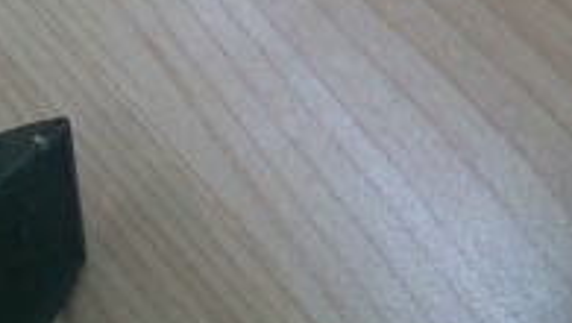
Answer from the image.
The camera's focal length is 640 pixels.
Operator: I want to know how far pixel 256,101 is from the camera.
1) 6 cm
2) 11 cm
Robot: 2) 11 cm
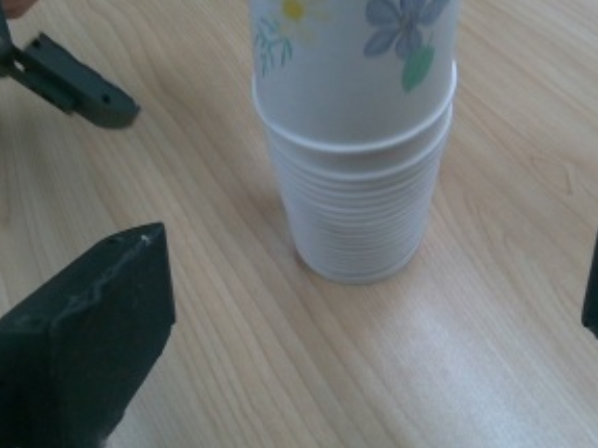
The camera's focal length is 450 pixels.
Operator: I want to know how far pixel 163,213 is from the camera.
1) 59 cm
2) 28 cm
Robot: 2) 28 cm
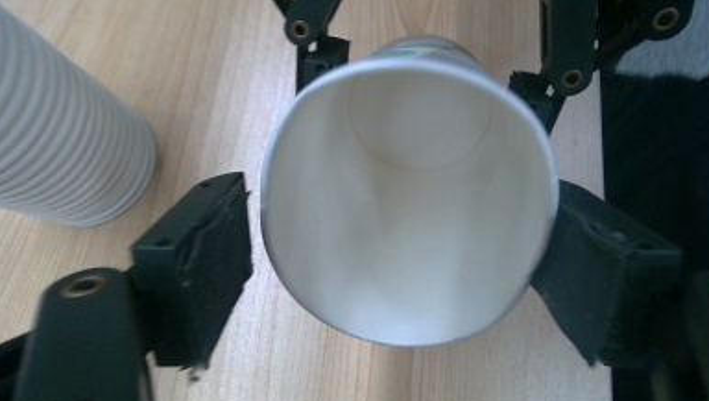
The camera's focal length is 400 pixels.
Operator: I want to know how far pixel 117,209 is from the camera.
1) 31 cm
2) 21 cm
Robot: 2) 21 cm
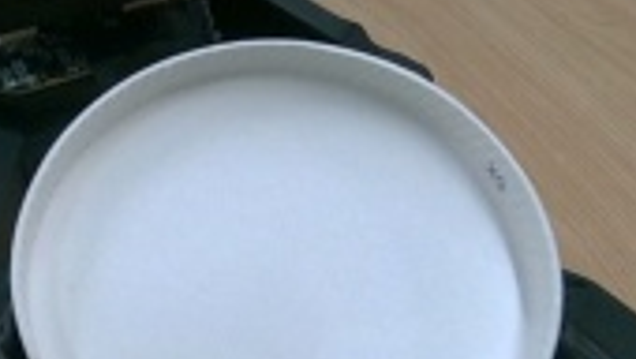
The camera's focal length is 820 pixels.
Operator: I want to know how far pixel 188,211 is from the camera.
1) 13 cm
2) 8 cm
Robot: 2) 8 cm
